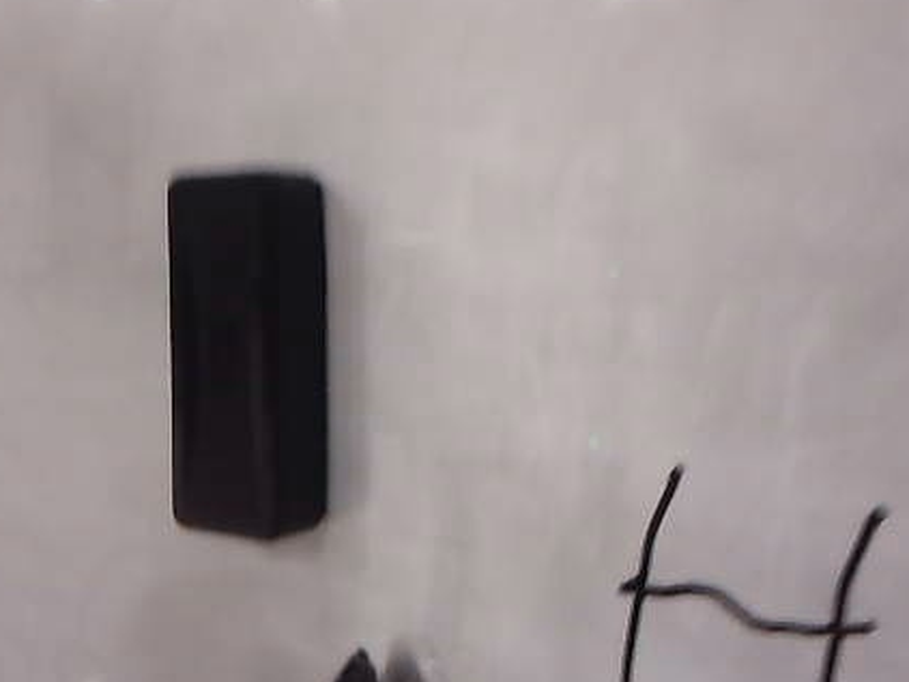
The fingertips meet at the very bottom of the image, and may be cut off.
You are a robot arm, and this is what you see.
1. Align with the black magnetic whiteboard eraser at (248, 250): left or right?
left
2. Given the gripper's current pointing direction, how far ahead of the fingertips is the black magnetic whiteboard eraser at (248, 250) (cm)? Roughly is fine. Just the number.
22
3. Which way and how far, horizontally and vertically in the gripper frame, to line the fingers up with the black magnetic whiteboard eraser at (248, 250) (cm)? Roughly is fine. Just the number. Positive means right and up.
-7, -7
